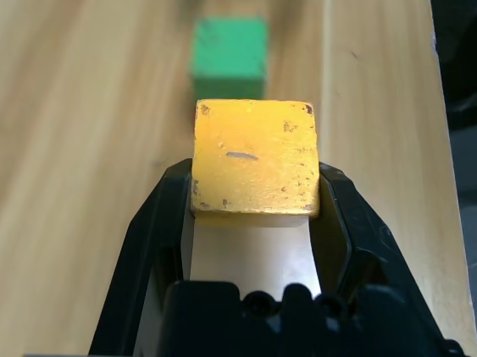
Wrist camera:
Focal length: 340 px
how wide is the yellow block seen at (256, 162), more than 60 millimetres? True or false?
false

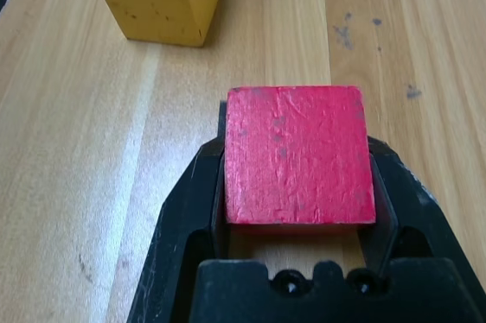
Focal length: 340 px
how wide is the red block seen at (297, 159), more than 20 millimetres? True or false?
true

